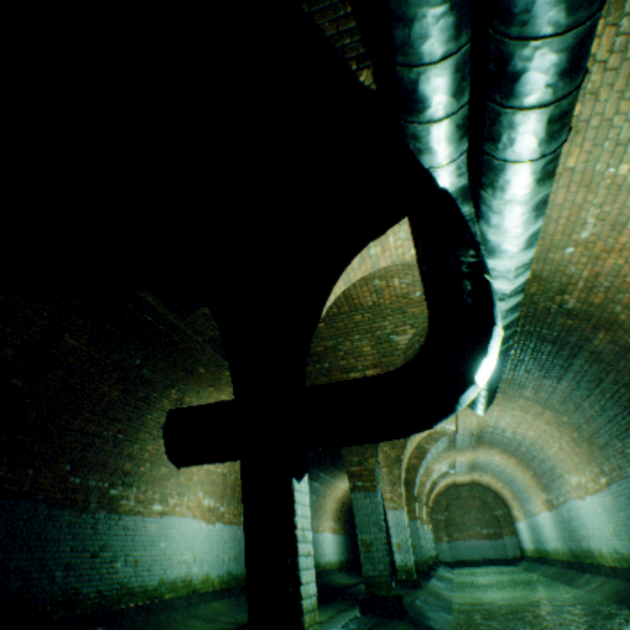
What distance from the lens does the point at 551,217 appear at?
5.94 meters

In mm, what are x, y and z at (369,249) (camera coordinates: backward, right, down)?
(-5357, 585, -721)

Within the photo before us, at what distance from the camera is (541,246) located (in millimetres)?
6506

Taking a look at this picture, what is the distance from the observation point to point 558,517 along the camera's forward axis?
54.3 feet

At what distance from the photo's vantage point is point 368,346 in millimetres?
8216

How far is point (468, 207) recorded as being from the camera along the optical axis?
14.9ft

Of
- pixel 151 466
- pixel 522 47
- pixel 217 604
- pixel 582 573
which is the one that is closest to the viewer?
pixel 522 47

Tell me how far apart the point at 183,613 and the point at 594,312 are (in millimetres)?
9762

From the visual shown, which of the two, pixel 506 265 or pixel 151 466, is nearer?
pixel 506 265

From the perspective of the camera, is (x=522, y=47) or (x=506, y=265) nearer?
(x=522, y=47)

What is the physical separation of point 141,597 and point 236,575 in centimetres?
482

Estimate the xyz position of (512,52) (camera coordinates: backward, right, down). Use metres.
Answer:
(-2.95, 1.15, -1.56)

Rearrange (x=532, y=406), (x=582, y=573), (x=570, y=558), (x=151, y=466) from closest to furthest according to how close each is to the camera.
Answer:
(x=151, y=466) < (x=532, y=406) < (x=582, y=573) < (x=570, y=558)

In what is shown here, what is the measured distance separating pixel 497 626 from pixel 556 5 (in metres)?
9.85

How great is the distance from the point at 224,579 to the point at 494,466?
1450 cm

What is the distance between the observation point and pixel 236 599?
12240 millimetres

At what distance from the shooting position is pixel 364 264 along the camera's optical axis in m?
5.45

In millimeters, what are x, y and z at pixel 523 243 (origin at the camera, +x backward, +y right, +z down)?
(-4718, 1961, -669)

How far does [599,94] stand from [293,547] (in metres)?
4.54

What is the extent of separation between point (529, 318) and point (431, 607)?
18.9 feet

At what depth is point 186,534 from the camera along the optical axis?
11.1 meters

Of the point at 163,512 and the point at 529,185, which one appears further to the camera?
the point at 163,512

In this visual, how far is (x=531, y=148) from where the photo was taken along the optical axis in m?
3.57
